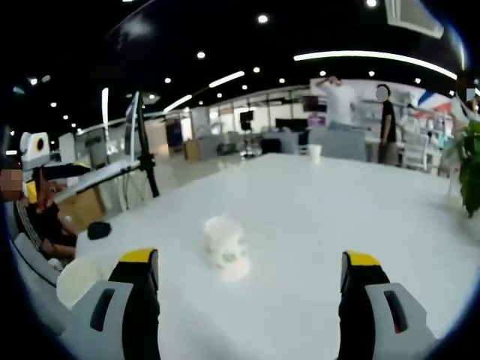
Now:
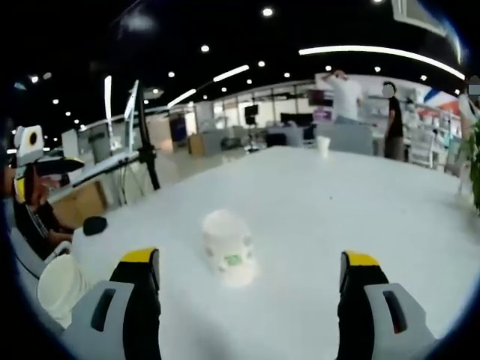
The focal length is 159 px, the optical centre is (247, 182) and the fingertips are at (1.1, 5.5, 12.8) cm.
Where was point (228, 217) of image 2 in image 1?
[225, 222]
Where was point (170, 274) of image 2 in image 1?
[170, 274]
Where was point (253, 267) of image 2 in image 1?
[250, 269]
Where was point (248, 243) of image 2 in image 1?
[245, 246]
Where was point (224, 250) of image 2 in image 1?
[223, 253]
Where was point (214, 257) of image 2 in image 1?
[213, 259]
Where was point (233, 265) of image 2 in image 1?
[232, 268]
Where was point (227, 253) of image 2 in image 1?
[226, 256]
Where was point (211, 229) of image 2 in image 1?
[210, 233]
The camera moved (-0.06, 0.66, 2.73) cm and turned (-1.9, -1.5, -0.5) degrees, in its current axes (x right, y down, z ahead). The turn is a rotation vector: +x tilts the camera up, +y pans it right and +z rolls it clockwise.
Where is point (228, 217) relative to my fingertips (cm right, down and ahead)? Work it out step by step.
Same point in image 1: (225, 222)
Lens distortion: small
Corrected for the turn = (225, 222) rotated by (1.9, 1.5, 0.5) degrees = (229, 216)
Parallax in x = 229 - 228 = 1 px, too small to triangulate
Depth by eye ≈ 17.9 cm
Right of the camera = (x - centre x) · depth / focal length = (228 - 247) · 17.9 / 159 = -2.1 cm
Down from the camera = (y - centre y) · depth / focal length = (217 - 182) · 17.9 / 159 = 3.9 cm
From the fingertips = (right, down, depth) - fingertips = (-2.1, 3.9, 17.9) - (1.1, 5.5, 12.8) = (-3.2, -1.6, 5.1) cm
Is that point where the fingertips would close? no
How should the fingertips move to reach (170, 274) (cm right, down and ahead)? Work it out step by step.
Same point in image 1: (170, 274)
Lens distortion: too large to triangulate
Depth by eye ≈ 18.4 cm
Right of the camera ≈ -11.3 cm
Down from the camera ≈ 13.4 cm
From the fingertips = (right, down, depth) - fingertips = (-11.3, 13.4, 18.4) - (1.1, 5.5, 12.8) = (-12.4, 7.9, 5.6) cm
Is that point where the fingertips would close? no
